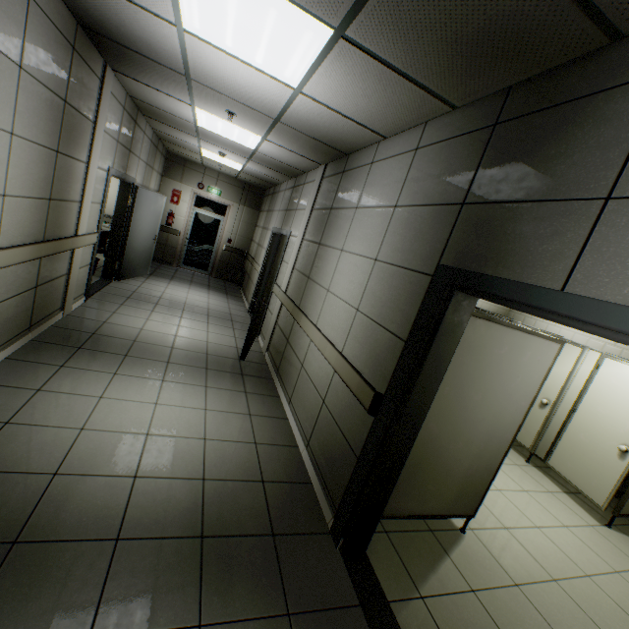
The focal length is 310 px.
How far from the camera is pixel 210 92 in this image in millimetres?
3570

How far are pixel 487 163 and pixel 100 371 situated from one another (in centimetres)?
409

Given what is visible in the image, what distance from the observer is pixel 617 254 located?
1210mm

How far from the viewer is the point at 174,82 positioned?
3621 millimetres

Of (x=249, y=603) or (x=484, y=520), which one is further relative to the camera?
(x=484, y=520)

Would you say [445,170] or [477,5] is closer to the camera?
[477,5]

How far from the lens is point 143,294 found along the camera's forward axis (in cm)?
658

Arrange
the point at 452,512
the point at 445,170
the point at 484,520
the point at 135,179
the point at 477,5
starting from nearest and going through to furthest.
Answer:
the point at 477,5, the point at 445,170, the point at 452,512, the point at 484,520, the point at 135,179

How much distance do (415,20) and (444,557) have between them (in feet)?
12.2

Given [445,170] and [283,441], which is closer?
[445,170]

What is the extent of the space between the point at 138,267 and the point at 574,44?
8.06m

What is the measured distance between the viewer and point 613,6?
4.08 feet

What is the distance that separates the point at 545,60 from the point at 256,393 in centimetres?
398

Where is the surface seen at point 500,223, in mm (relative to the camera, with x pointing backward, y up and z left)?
(-1728, 499, -1023)

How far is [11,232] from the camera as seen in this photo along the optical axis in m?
2.80

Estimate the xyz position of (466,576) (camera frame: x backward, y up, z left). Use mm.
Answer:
(-2490, -2074, -1202)

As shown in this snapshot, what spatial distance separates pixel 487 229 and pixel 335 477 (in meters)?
2.18

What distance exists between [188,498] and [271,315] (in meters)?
3.72

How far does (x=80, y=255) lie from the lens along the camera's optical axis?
444 centimetres

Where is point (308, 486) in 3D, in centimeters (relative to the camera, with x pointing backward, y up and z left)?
(-285, -156, 6)

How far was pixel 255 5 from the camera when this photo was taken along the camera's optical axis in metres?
1.92

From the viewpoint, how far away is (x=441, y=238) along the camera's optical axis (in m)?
2.13

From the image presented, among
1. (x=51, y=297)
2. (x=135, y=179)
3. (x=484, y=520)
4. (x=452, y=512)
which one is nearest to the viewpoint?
(x=452, y=512)
